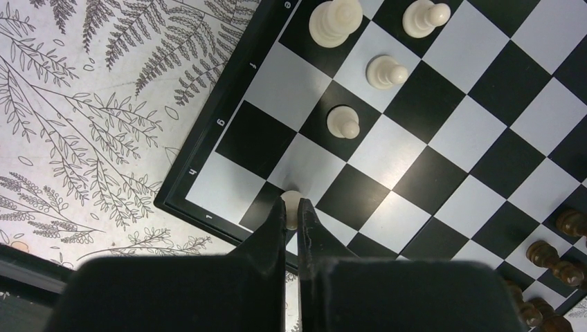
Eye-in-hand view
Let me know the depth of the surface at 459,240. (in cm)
18.4 cm from the camera.
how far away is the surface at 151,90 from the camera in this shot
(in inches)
It's 6.3 in away.
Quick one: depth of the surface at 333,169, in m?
Somewhere near 0.163 m.
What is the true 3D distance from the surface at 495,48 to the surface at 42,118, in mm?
Just about 240 mm.
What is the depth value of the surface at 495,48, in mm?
146 mm, roughly.
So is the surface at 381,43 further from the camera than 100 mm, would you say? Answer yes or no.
Yes
